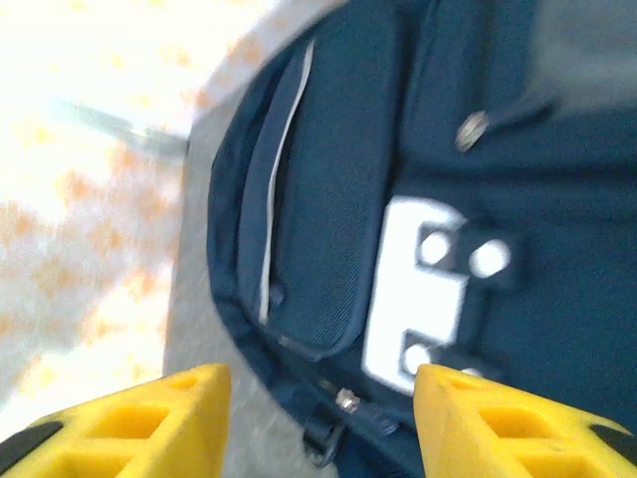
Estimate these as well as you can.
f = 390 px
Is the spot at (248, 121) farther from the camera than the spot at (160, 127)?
Nope.
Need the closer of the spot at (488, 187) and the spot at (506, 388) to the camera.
The spot at (506, 388).
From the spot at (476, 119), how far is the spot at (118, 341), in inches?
24.7 inches.
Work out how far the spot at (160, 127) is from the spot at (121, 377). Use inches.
16.7 inches.
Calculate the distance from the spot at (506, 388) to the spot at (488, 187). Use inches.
4.9 inches.
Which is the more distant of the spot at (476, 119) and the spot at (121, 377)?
The spot at (121, 377).
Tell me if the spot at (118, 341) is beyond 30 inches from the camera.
Nope.
